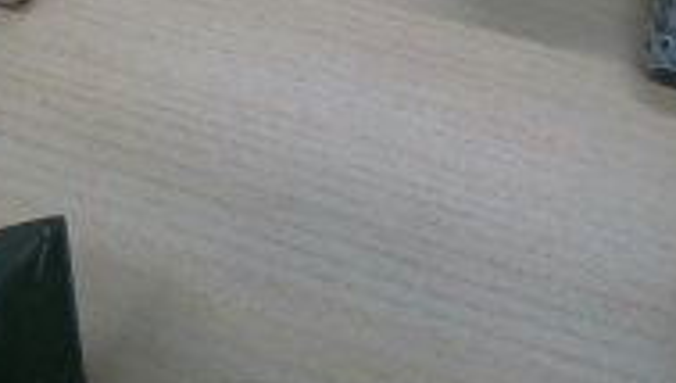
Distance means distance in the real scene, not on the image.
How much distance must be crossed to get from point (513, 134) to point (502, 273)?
0.023m

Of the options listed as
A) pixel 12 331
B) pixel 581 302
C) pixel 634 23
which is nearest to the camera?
pixel 12 331

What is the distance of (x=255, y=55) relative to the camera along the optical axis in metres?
0.124

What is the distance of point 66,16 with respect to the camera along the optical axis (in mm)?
129

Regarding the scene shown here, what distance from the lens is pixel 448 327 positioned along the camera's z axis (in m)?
0.102

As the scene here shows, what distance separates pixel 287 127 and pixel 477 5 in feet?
0.126

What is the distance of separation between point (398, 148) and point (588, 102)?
30 mm

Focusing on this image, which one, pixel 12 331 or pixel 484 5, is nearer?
pixel 12 331

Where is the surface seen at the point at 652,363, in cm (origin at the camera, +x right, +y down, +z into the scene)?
(4.1, 2.2, 9.9)

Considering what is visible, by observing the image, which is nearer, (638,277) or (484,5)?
(638,277)

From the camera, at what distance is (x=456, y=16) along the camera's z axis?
127 millimetres

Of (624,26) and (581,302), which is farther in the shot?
(624,26)

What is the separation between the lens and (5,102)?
0.121 m

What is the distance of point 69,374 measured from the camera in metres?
0.088

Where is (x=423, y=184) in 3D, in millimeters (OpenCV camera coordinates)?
(13, -1, 112)

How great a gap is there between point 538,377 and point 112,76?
0.078 metres

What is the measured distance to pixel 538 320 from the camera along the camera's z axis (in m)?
0.102

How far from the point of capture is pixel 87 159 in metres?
0.116

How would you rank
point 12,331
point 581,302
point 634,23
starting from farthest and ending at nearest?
point 634,23
point 581,302
point 12,331

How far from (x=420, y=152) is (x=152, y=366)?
0.048 meters

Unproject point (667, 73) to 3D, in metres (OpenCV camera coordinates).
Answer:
(0.052, -0.018, 0.120)

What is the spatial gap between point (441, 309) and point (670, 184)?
0.129ft

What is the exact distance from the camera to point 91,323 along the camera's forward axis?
0.341 feet
